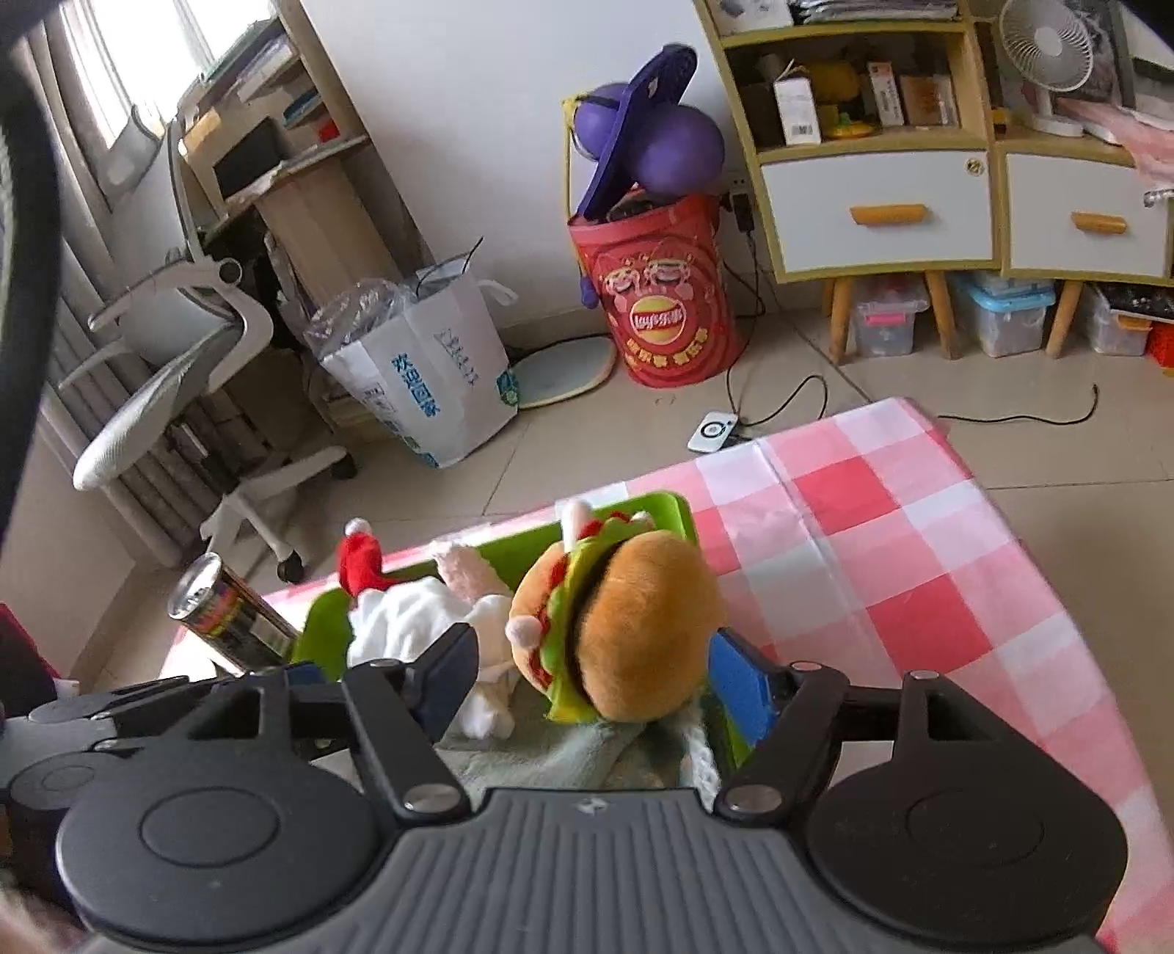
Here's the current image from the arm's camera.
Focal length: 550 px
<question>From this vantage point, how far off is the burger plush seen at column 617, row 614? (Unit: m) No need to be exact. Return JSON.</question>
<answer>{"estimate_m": 0.17}</answer>
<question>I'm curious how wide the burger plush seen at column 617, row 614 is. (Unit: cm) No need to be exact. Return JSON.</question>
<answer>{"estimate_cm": 7}</answer>
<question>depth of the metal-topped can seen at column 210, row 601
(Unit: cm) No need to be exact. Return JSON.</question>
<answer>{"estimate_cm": 27}</answer>
